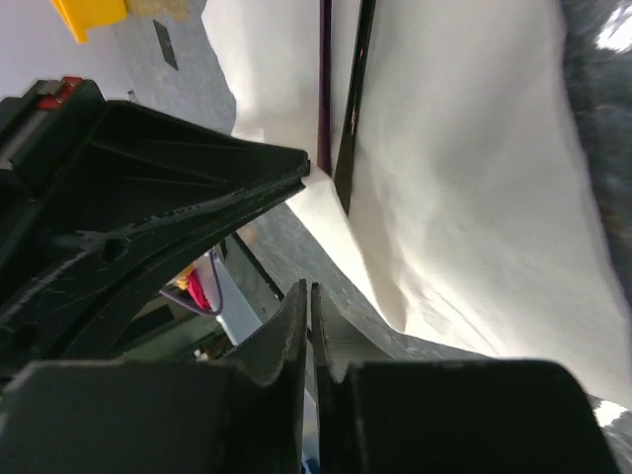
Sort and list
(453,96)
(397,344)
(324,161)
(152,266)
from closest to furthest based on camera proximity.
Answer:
(453,96) → (152,266) → (324,161) → (397,344)

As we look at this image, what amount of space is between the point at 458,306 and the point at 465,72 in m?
0.087

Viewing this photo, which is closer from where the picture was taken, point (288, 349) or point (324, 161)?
point (288, 349)

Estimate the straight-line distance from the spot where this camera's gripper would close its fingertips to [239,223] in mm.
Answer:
38

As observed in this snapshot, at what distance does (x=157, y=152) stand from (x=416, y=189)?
10.1cm

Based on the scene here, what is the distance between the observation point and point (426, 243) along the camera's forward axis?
5.90 inches

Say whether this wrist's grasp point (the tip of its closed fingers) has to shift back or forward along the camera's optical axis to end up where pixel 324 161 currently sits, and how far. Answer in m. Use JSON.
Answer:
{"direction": "forward", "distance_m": 0.033}

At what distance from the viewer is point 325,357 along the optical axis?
7.8 centimetres

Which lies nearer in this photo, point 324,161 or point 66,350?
point 66,350

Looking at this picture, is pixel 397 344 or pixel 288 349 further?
pixel 397 344

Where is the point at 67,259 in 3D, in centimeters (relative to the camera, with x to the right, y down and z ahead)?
(-7.1, 0.6, 10.9)

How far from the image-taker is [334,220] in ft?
0.601

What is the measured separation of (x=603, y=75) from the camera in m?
0.080

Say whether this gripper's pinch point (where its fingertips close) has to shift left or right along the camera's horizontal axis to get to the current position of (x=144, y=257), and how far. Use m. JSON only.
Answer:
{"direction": "left", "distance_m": 0.056}

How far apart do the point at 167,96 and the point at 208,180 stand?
348 mm

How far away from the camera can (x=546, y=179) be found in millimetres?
98

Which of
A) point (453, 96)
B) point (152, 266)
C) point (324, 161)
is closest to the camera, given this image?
point (453, 96)

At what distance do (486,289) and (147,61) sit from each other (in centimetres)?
46.6

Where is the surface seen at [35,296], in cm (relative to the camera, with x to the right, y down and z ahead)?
(-7.5, 1.6, 10.3)

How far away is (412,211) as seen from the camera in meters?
0.149

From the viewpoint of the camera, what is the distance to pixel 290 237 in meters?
0.286

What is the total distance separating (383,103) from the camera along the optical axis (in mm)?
137

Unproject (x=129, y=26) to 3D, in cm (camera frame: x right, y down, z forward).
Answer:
(-21.8, -25.1, 45.2)

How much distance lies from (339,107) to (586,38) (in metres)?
0.094

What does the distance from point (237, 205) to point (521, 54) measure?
0.100m

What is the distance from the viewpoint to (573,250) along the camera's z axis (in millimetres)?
100

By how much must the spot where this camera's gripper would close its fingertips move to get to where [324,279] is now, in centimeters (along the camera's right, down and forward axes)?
(0.9, 0.8, 11.6)
